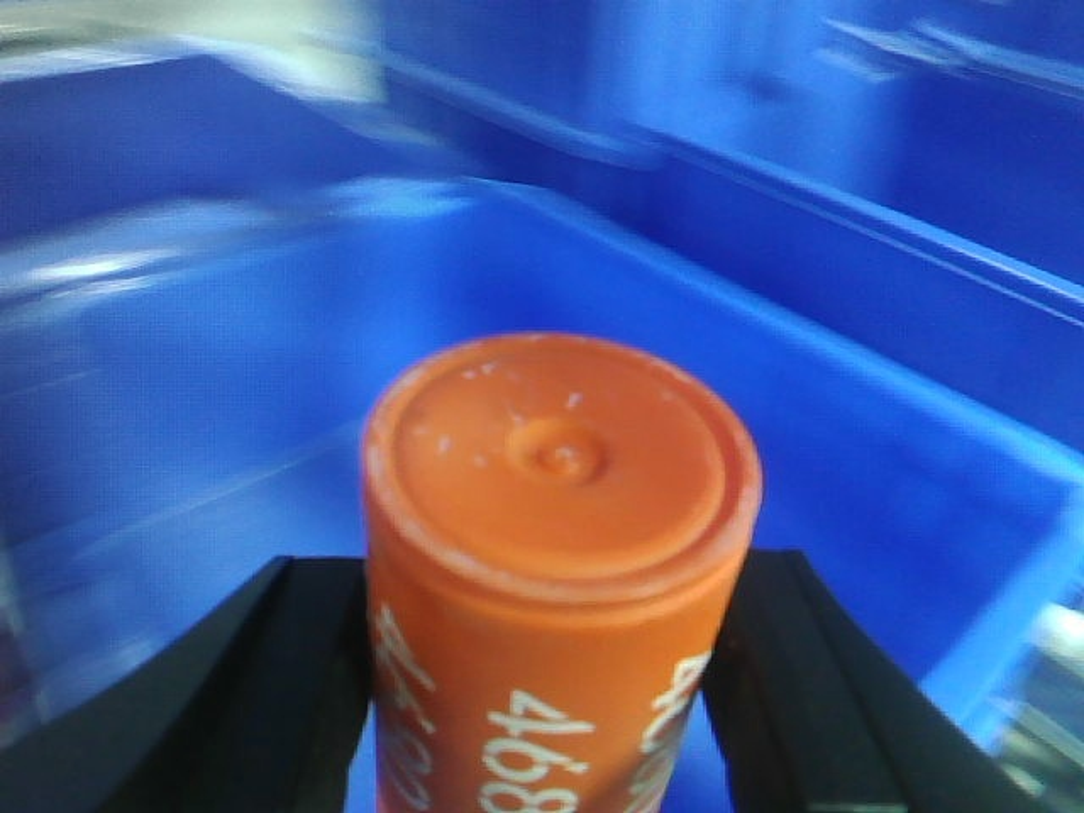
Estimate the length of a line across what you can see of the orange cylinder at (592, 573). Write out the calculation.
Real span ≈ 3.9 cm
Opposite edges: (370, 573), (737, 573)
Span in the image = 737 − 370 = 367 px
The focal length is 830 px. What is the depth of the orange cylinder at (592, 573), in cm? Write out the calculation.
Depth = focal length × real span ÷ span in the image = 830 × 3.9 ÷ 367 = 8.8 cm
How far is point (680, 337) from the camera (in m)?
0.471
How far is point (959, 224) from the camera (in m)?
0.780
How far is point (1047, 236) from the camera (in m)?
0.727
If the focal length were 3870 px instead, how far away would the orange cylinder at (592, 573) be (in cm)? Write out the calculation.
Depth = focal length × real span ÷ span in the image = 3870 × 3.9 ÷ 367 = 41.1 cm
